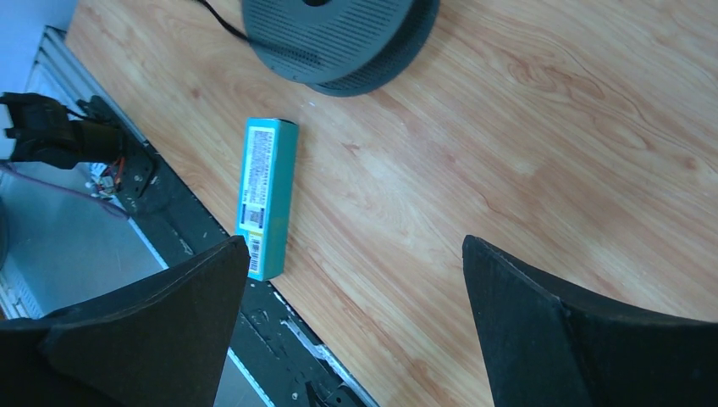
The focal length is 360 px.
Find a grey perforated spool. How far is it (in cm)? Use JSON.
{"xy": [337, 46], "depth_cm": 33.4}
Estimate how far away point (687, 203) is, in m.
0.279
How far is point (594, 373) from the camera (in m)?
0.066
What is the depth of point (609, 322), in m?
0.063
